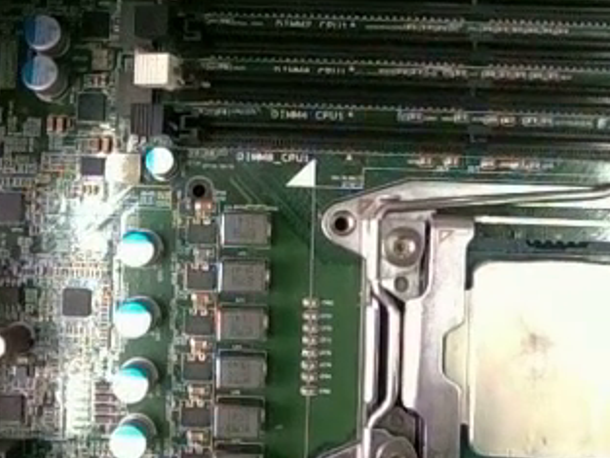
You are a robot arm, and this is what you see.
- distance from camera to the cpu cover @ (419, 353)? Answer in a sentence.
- I'd estimate 16.8 cm.
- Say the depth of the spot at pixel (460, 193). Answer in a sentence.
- It's about 17.3 cm away.
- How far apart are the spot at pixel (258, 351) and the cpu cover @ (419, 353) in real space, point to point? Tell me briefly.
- 3.5 cm or so.
